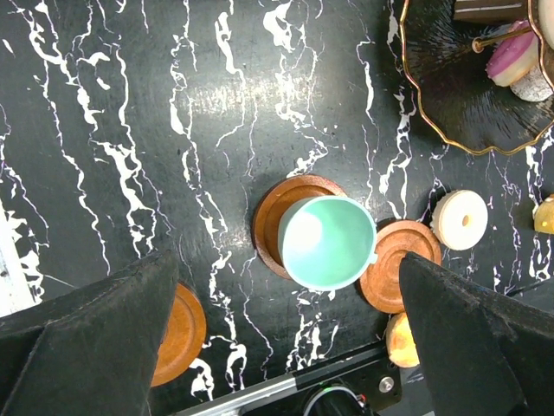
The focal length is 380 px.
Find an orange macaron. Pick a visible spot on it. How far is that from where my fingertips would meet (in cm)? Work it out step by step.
Where the fingertips would meet: pixel (286, 256), depth ≈ 14.9 cm
Orange macaron: pixel (402, 340), depth ≈ 42.1 cm
Forward = object depth - fingertip depth = 42.1 - 14.9 = 27.2 cm
Right of the fingertips ≈ 12.6 cm
Down from the fingertips ≈ 12.7 cm
Straight-line distance = √(forward² + right² + down²) = √(27.2² + 12.6² + 12.7²) = 32.6 cm
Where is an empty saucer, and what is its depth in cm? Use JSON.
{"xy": [383, 276], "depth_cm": 42.5}
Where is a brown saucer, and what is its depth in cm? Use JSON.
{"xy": [272, 217], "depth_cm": 36.1}
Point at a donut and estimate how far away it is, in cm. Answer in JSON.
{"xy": [461, 219], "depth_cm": 42.3}
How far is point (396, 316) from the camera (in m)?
0.433
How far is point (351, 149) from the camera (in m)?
0.396
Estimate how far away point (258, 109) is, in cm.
35.7
